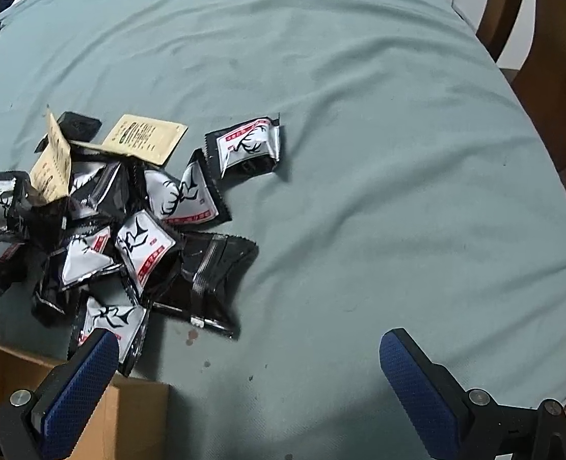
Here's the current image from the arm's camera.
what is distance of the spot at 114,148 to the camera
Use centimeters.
26.3 centimeters

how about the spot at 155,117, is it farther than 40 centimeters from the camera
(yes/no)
No

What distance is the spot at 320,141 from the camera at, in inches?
10.6 inches

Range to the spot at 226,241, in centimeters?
22.1 centimeters

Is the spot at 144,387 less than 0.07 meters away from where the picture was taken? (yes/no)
No

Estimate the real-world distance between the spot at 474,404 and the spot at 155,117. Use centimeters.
32.0 centimeters

